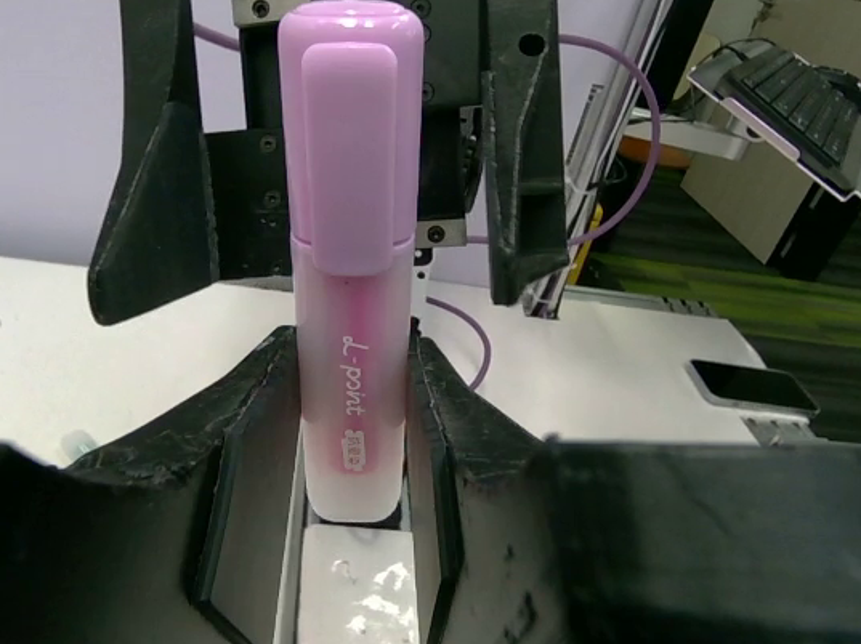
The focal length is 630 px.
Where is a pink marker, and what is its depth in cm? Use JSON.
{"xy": [351, 55], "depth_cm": 9.6}
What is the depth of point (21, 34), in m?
0.669
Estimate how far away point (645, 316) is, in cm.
89.3
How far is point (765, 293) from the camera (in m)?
2.775
